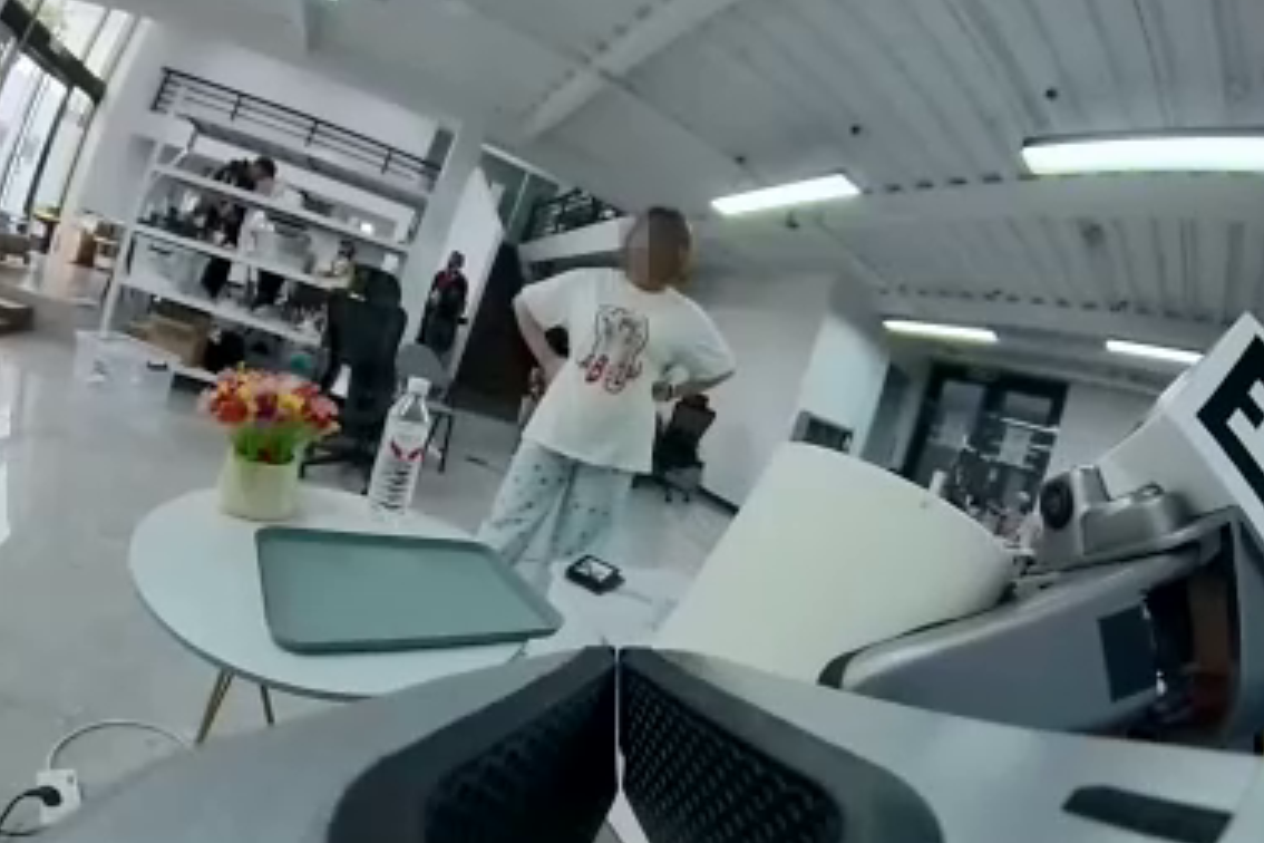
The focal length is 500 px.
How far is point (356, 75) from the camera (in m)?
3.264
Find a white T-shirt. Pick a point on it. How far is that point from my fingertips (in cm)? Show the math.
Where the fingertips would meet: at (649, 639), depth ≈ 11.0 cm
White T-shirt: at (630, 339), depth ≈ 155.5 cm
Ahead = object depth - fingertip depth = 155.5 - 11.0 = 144.5 cm
Right of the fingertips ≈ 3.9 cm
Down from the fingertips ≈ -26.1 cm
Distance = √(ahead² + right² + down²) = √(144.5² + 3.9² + (-26.1)²) = 146.9 cm
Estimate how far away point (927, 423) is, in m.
5.520
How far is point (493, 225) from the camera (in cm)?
538.5
